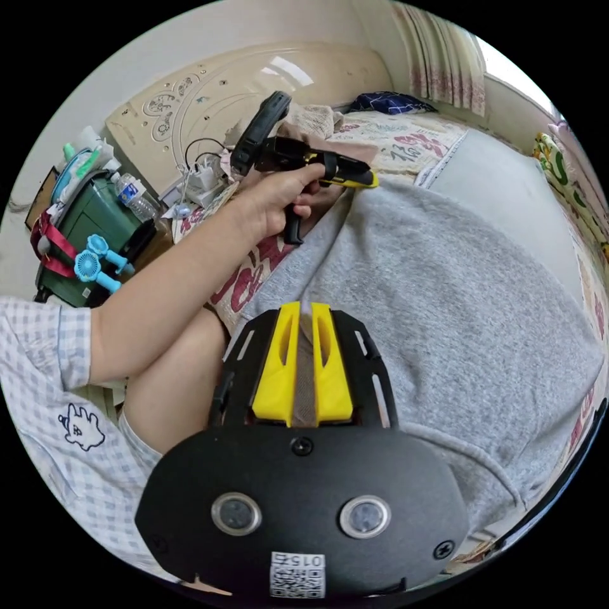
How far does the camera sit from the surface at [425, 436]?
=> roughly 103 millimetres
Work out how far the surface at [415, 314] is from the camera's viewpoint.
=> roughly 163 millimetres
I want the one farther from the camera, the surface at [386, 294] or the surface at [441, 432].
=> the surface at [386, 294]
